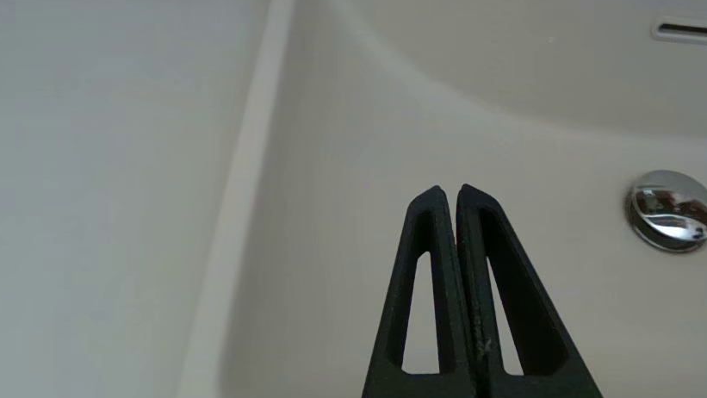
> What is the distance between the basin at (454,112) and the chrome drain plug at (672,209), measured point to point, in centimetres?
~18.4 cm
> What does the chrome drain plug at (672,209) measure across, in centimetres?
~6.7 cm
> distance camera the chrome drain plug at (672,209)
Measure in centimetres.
~42.4 cm
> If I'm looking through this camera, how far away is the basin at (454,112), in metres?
~0.452 m
